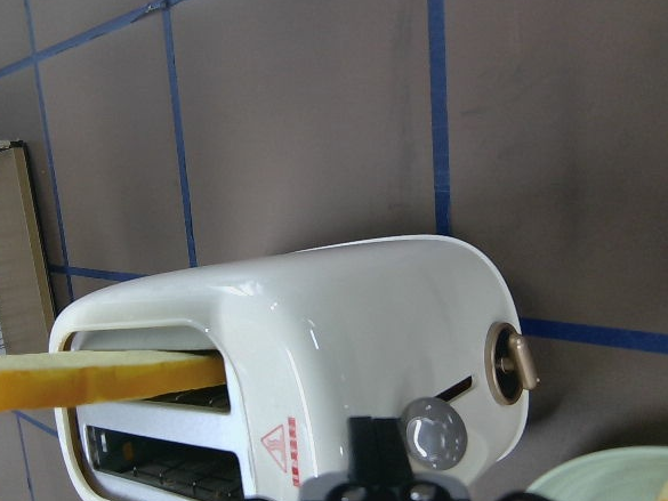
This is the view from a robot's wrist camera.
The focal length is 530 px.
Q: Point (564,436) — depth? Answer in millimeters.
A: 292 mm
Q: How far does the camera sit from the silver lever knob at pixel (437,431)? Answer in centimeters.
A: 17.5 cm
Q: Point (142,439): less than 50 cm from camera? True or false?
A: True
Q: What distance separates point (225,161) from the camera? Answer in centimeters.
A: 42.5 cm
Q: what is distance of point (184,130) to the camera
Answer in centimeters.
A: 45.2 cm
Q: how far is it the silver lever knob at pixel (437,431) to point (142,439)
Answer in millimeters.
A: 196 mm
